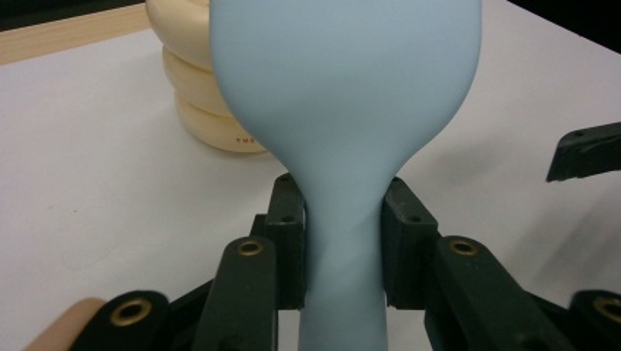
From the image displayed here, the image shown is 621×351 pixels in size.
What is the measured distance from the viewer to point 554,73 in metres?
0.34

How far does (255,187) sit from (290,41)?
150mm

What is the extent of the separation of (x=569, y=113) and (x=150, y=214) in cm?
37.3

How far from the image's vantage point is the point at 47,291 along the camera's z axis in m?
0.16

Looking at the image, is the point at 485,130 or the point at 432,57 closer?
the point at 432,57

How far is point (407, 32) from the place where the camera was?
0.07m

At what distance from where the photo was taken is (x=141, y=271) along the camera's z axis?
0.17 m

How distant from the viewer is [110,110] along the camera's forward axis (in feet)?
0.79

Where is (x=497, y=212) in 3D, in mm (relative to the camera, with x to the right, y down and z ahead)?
(132, 26, 223)

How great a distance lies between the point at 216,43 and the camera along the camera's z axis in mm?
79

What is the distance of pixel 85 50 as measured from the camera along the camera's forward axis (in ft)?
0.93

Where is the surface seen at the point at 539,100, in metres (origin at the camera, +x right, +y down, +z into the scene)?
(0.227, -0.075, 0.312)

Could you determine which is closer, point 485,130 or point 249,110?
point 249,110

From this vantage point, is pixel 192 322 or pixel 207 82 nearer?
pixel 192 322

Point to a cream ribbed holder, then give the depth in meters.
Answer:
[198,94], 0.187 meters

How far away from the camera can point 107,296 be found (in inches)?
6.41

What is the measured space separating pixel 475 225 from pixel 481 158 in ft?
0.22

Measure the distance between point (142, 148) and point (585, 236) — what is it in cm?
31.5
